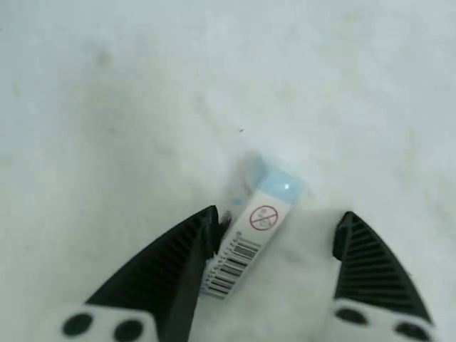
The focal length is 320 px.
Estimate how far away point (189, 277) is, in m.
0.10
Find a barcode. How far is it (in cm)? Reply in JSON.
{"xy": [236, 258], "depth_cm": 13.4}
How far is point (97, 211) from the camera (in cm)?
15.7
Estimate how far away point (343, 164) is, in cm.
12.4
